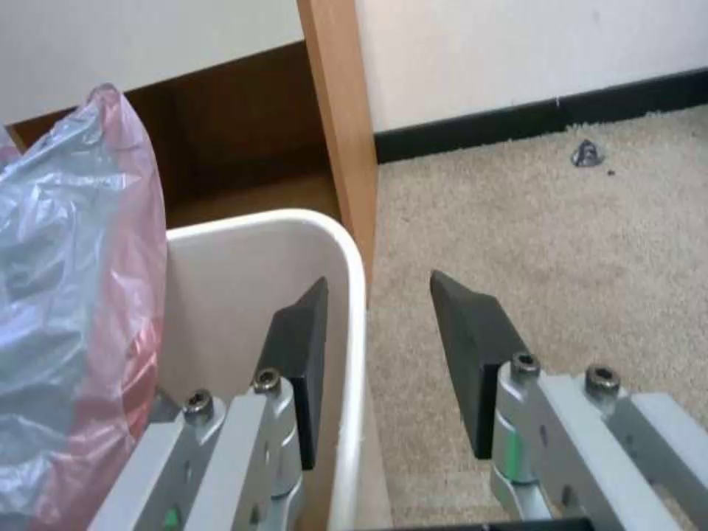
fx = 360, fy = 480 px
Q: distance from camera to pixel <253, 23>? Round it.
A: ~36 centimeters
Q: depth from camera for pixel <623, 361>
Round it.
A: ~41 centimeters
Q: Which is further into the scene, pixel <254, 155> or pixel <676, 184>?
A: pixel <254, 155>
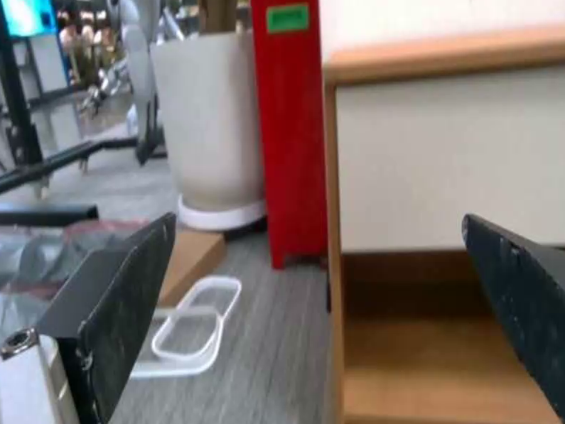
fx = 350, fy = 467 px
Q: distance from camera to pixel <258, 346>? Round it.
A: ~75 centimeters
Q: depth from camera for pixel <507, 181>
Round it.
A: ~36 centimeters
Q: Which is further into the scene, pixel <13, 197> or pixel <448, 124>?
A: pixel <13, 197>
